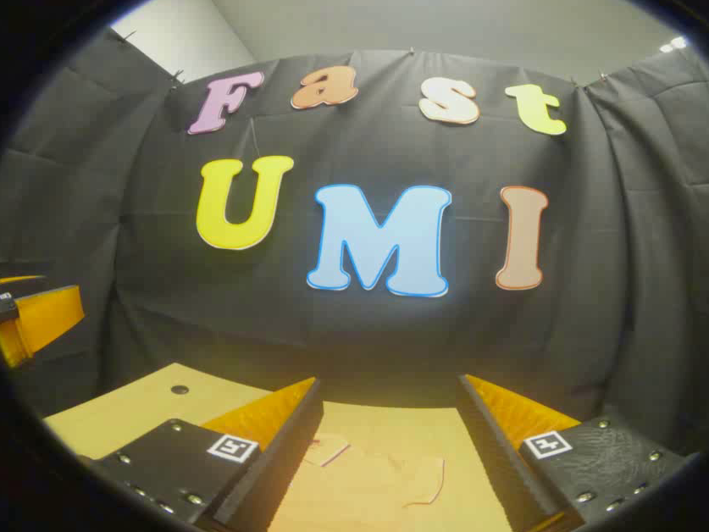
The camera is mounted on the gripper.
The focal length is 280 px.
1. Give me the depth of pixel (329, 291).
Roughly 514 millimeters.
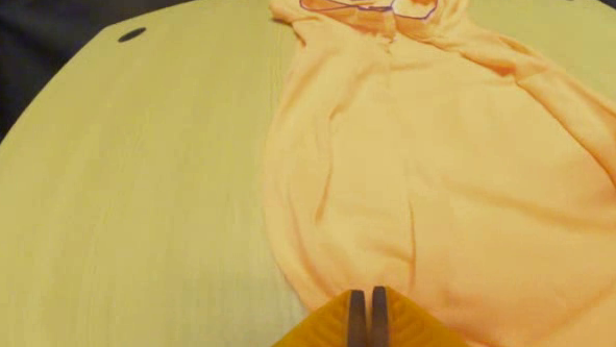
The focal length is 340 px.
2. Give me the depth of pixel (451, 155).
Roughly 210 millimeters.
